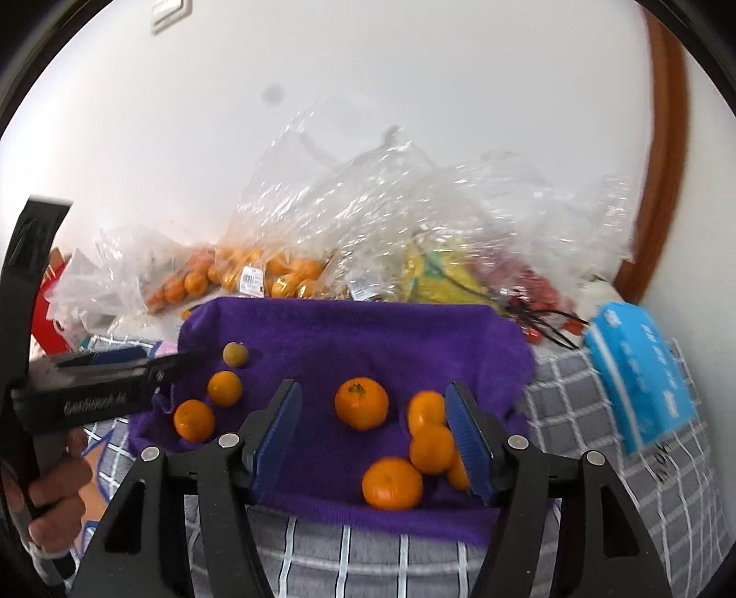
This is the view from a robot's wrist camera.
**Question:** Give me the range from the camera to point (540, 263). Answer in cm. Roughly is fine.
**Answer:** 32 centimetres.

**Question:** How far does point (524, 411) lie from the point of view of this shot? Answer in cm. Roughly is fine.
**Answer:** 23 centimetres.

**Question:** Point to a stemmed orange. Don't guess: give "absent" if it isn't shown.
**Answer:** (361, 403)

